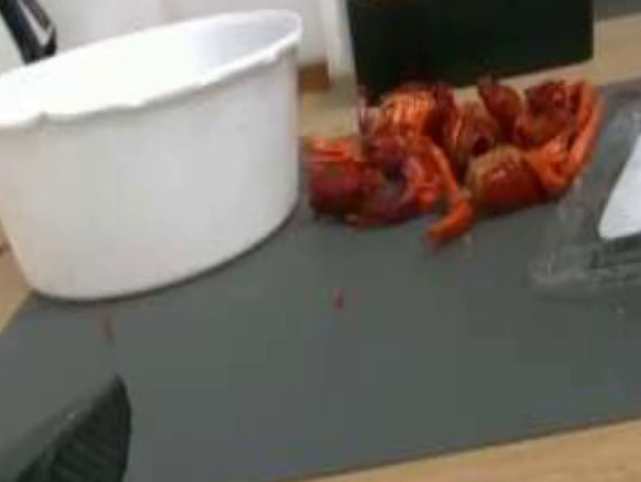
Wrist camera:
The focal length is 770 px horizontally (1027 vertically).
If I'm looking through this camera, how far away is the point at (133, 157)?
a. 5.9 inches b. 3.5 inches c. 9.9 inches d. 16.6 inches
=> d
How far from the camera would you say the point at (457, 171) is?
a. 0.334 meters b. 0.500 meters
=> b
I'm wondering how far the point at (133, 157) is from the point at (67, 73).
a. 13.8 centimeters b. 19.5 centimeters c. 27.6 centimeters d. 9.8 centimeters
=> b
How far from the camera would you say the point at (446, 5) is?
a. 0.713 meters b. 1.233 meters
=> a
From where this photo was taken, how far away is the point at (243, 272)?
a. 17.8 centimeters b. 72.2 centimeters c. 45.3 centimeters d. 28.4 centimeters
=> c
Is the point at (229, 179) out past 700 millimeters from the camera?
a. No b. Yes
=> a
